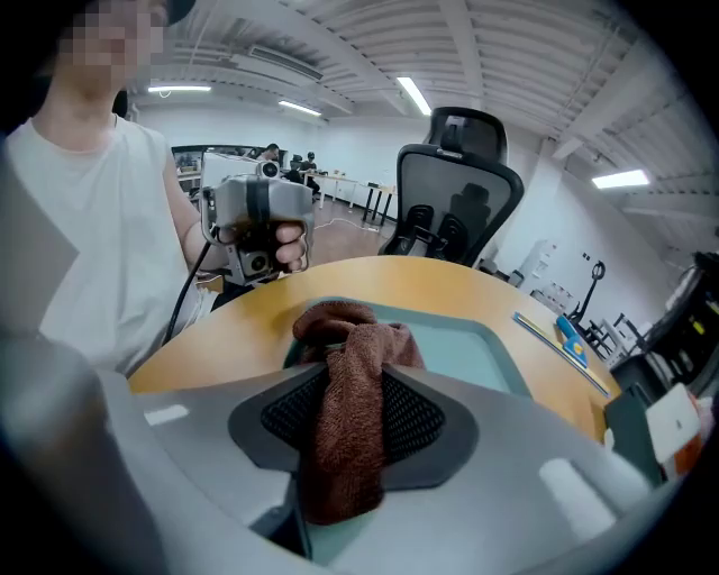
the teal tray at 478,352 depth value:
17.1cm
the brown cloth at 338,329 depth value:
11.6cm
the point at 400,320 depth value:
19.1cm
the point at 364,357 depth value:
9.7cm
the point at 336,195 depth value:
459.1cm
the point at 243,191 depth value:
7.3cm
